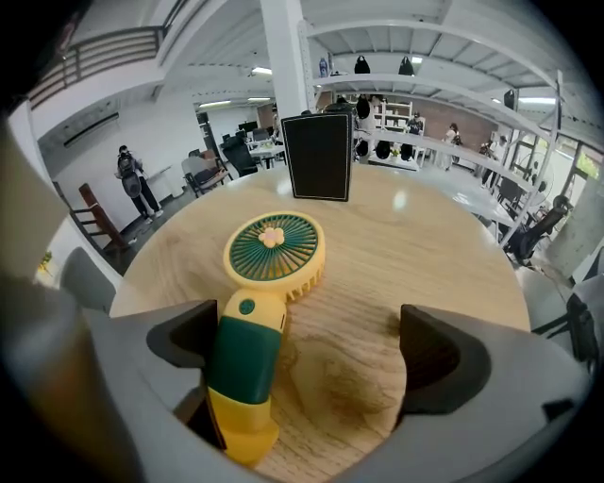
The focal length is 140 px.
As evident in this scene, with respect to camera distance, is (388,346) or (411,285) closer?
(388,346)

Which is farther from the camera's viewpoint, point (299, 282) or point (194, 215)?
point (194, 215)

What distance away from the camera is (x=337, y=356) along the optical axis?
0.249 ft

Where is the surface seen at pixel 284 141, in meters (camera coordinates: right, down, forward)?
(-0.024, -0.128, 0.167)

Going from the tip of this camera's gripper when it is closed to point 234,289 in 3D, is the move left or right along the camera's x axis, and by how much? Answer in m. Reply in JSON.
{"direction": "left", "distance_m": 0.055}

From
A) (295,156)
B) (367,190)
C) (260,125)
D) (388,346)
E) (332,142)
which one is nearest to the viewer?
(388,346)

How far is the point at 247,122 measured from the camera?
4.279m

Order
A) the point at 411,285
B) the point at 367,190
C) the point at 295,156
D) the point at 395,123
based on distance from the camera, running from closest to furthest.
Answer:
the point at 411,285
the point at 295,156
the point at 367,190
the point at 395,123

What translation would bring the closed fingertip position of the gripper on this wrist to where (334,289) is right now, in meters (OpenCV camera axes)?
(0.033, -0.012, 0.005)

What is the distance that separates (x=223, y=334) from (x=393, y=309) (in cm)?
11.9

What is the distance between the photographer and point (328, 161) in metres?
0.171

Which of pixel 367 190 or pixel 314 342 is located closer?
pixel 314 342

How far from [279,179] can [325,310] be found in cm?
28.6

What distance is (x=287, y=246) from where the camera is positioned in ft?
0.354

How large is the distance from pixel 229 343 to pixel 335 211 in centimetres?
18.0

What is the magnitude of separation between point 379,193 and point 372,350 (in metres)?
0.221

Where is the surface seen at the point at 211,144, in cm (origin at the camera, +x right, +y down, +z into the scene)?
(-311.0, -319.6, 391.8)

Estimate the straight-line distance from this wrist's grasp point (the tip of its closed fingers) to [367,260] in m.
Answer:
0.078

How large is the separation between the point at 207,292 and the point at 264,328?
3.42 inches

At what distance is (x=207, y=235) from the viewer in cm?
18.6

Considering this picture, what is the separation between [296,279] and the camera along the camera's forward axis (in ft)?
0.293

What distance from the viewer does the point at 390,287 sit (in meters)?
0.105

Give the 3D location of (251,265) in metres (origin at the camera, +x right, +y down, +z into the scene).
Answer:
(-0.036, 0.019, 0.095)

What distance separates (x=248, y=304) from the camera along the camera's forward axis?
77 mm

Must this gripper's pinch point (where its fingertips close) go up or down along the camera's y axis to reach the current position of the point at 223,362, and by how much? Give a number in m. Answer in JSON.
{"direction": "down", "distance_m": 0.023}

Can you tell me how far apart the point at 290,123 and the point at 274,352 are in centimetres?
21.8

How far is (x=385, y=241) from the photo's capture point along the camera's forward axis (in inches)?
5.60
